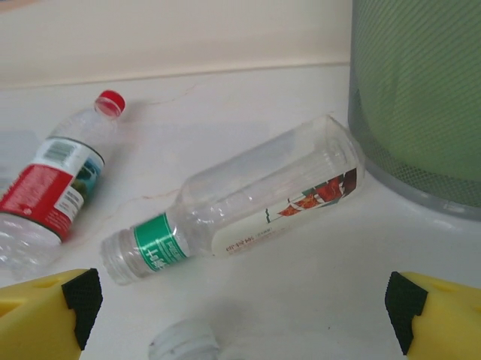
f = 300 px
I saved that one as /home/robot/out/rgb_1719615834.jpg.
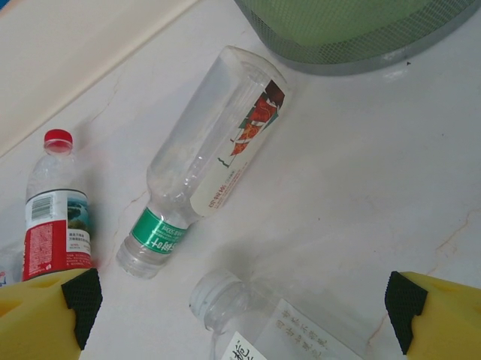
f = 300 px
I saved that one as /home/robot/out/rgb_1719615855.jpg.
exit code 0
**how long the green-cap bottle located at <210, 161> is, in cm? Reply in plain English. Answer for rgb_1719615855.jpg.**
Best guess, 20.2 cm.

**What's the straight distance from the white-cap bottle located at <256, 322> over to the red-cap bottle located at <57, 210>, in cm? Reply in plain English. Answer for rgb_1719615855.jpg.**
That's roughly 23.2 cm.

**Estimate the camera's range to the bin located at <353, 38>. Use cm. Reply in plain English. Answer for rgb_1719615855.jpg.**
Estimated at 21.4 cm.

